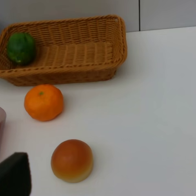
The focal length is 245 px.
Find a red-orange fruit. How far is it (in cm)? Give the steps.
Pixel: (72, 160)
Endpoints: (72, 139), (72, 182)
Size in pixels = 182 − 139 = 43 px
Actual size ≈ 6.5 cm
Depth = focal length × actual size ÷ size in pixels = 245 × 6.5 ÷ 43 = 37.0 cm
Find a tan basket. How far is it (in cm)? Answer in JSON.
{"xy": [57, 73], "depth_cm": 50.3}
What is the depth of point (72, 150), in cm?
37.6
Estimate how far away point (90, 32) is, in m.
0.620
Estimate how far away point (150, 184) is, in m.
0.379
